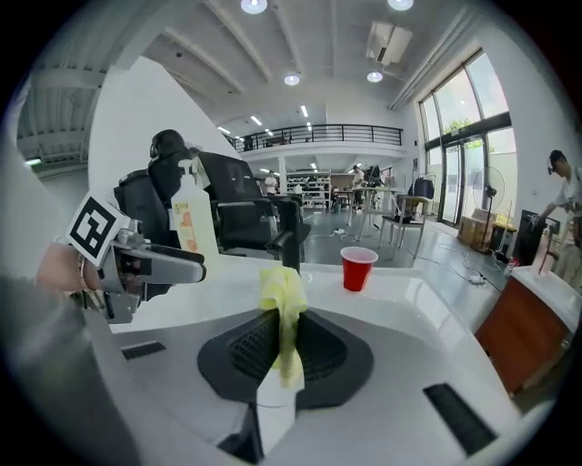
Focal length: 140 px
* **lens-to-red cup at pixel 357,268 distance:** 0.23 meters
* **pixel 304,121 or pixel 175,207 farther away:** pixel 304,121
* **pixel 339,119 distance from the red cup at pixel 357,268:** 6.59 meters
